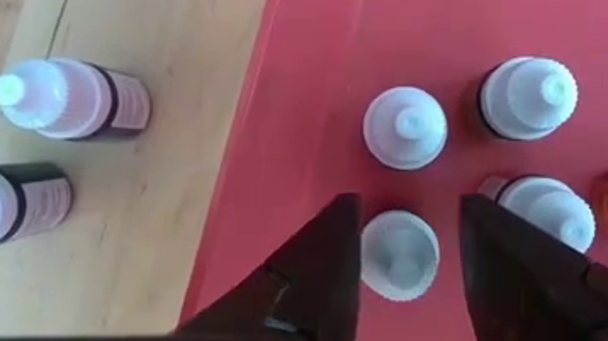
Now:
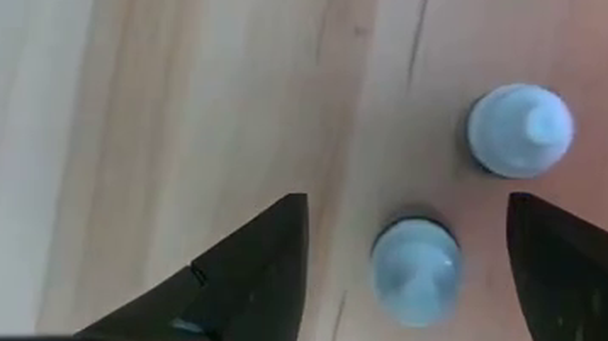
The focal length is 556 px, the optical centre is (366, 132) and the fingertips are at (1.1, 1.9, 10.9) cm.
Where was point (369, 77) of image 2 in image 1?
[15, 41]
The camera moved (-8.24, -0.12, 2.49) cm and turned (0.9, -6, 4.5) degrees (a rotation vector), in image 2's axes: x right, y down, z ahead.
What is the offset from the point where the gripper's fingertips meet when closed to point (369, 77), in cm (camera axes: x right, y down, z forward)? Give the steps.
Same point in image 1: (15, 41)
Lens distortion: small
Without the rotation = (15, 41) rotated by (-0.9, 6, -4.5) degrees = (87, 79)
Disparity in x = 87 - 369 = -282 px
Pixels from centre = 87 - 366 = -279 px
Depth = (focal length * move right - pixels from centre * move ahead) / disparity = (556 * (-8.24) - (-279) * 2.49) / (-282) = (-4581.44 - (-694.71)) / (-282) = -3886.73 / (-282) = 13.8 cm
Right of the camera = (x - centre x) * depth / focal length = (369 - 366) * 13.8 / 556 = 0.1 cm
Down from the camera = (y - centre y) * depth / focal length = (77 - 132) * 13.8 / 556 = -1.4 cm
From the fingertips = (right, down, depth) - fingertips = (0.1, -1.4, 13.8) - (1.1, 1.9, 10.9) = (-1.0, -3.3, 2.9) cm
Between the fingers? no
